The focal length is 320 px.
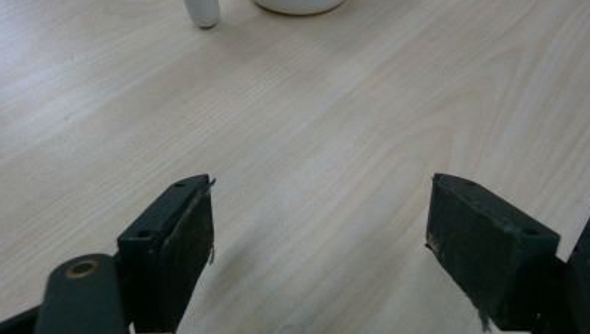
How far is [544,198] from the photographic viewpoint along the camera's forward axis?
0.129 metres

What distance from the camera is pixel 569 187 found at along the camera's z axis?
132mm

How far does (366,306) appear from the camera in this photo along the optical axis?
108mm

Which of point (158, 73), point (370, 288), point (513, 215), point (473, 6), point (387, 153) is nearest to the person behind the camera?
point (513, 215)

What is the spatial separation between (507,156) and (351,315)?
9.7 cm

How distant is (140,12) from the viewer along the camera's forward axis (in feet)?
0.642

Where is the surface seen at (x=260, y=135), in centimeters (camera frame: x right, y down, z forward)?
(-1.5, -1.4, 14.6)

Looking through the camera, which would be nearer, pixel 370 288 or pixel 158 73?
pixel 370 288

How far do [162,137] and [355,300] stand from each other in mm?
106

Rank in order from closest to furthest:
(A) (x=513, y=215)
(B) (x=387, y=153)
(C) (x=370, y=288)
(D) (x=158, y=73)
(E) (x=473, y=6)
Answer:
(A) (x=513, y=215)
(C) (x=370, y=288)
(B) (x=387, y=153)
(D) (x=158, y=73)
(E) (x=473, y=6)

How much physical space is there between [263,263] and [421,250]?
0.190ft

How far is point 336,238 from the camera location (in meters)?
0.121

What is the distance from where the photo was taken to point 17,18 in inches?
7.57

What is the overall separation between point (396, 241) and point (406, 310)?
0.080 ft

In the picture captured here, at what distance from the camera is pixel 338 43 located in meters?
0.179

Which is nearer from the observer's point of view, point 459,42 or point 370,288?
point 370,288

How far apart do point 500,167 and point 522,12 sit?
0.121 meters

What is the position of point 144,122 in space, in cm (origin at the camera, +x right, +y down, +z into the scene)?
(-7.0, -2.1, 15.0)

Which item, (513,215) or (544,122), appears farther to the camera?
(544,122)

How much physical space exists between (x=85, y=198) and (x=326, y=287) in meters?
0.101

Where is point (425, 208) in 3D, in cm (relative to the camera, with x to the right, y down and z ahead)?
(5.2, 1.6, 12.7)

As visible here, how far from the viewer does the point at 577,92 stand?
16.0 centimetres

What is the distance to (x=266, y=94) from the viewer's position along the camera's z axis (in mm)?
159
